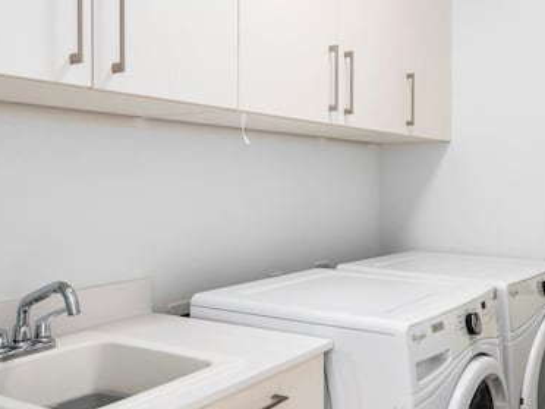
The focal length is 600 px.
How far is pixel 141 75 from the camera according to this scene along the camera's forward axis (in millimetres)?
1306

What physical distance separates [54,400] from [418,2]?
1952 millimetres

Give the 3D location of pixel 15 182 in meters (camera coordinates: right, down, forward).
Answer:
(-0.62, -0.05, 1.50)

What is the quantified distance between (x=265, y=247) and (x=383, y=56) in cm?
83

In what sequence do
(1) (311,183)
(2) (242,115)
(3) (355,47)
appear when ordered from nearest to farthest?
(2) (242,115) < (3) (355,47) < (1) (311,183)

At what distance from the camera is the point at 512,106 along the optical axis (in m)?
2.57

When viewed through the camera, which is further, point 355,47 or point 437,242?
point 437,242

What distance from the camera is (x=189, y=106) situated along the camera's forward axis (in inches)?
58.9

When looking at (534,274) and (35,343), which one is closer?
(35,343)

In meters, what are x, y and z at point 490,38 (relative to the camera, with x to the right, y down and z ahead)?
(0.98, -0.75, 2.62)

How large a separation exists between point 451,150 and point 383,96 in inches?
29.2

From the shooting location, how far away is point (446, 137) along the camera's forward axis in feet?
8.86

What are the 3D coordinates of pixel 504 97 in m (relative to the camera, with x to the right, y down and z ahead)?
(1.03, -0.48, 2.59)

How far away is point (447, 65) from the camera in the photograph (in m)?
2.70

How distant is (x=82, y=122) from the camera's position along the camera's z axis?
1.65m

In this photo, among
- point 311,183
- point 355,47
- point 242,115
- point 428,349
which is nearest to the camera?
point 428,349

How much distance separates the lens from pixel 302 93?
1779 mm

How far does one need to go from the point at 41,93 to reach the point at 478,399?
4.58ft

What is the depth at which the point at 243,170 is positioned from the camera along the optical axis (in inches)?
86.3

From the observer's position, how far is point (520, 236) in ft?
8.41

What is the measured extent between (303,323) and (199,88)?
0.64 meters

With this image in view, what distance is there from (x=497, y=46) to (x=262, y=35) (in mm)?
1438

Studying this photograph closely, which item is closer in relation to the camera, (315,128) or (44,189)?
(44,189)
